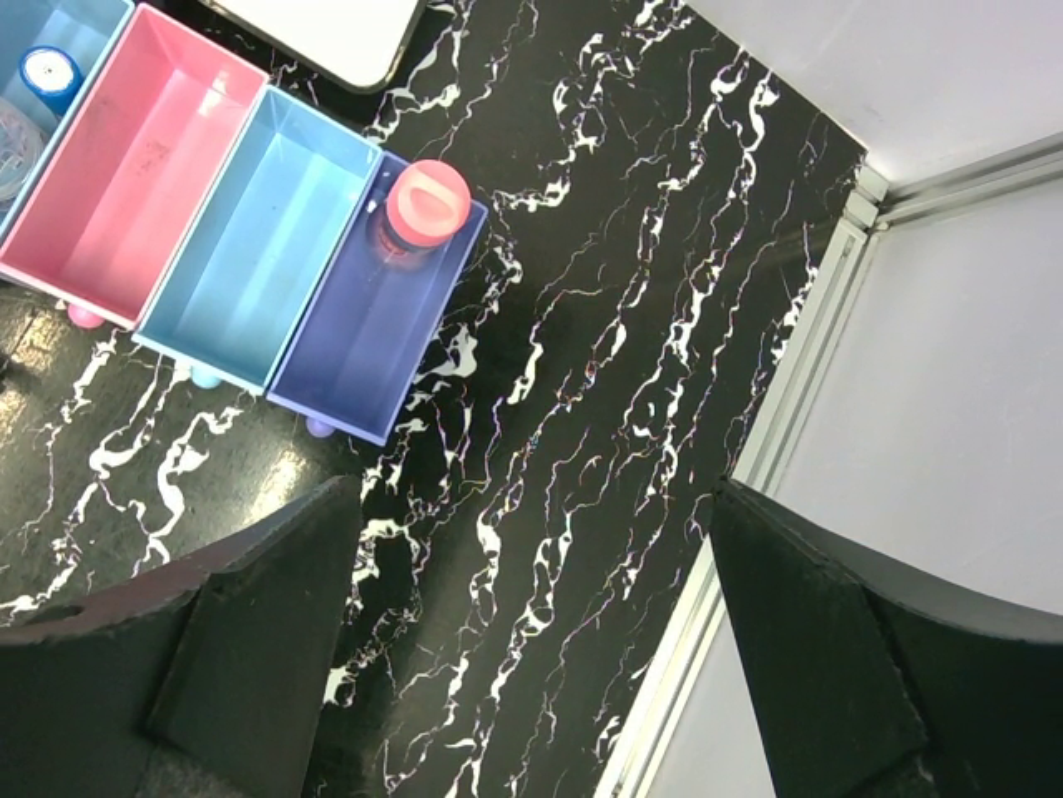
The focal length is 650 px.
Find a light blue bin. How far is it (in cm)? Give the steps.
Pixel: (226, 308)
Endpoints: (198, 216), (318, 278)
Span in pixels = √((318 - 198)² + (278 - 216)²) = 135 px
Actual span ≈ 8.8 cm
Depth = focal length · actual span / span in pixels = 650 · 8.8 / 135 = 42.4 cm
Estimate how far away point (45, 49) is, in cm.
34.5
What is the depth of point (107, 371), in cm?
41.7
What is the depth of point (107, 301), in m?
0.413
